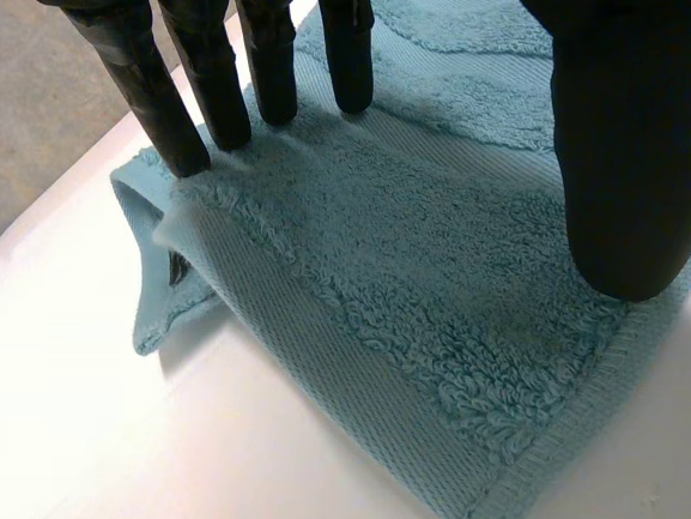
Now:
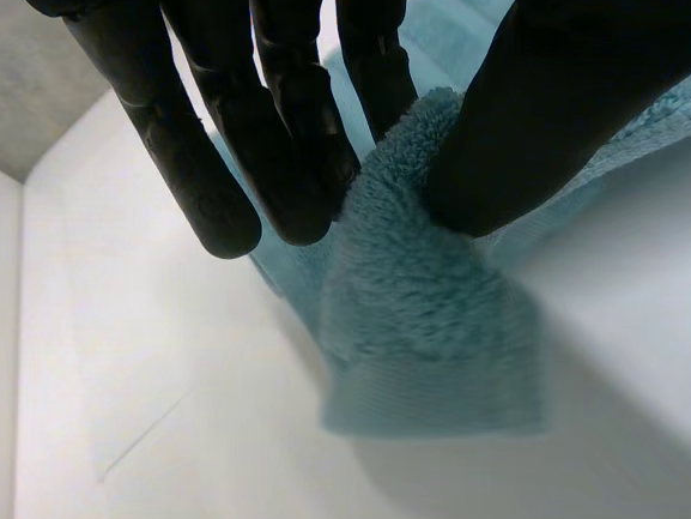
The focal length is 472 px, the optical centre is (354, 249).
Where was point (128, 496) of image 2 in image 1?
out of view
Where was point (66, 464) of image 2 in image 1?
out of view
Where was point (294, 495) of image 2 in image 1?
out of view
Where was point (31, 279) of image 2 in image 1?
out of view
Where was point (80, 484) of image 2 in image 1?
out of view
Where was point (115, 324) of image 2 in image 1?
out of view
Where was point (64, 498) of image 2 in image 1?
out of view
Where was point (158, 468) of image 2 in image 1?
out of view
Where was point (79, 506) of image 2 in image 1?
out of view
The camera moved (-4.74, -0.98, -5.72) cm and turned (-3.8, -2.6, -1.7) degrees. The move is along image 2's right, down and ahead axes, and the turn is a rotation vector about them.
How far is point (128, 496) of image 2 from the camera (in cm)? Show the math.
Match in image 1: out of view, so can't triangulate
Depth by eye ≈ 24.8 cm
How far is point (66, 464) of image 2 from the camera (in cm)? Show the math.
Match in image 1: out of view, so can't triangulate
Depth by eye ≈ 28.8 cm
